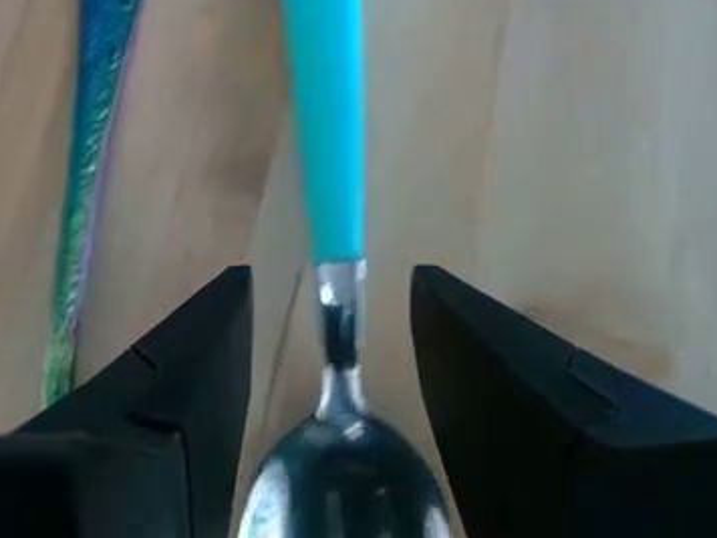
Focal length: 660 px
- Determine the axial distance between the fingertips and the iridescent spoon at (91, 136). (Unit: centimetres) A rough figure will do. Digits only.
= 4
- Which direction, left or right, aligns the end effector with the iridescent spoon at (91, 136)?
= left
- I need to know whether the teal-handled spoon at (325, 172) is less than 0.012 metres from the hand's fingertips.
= No.
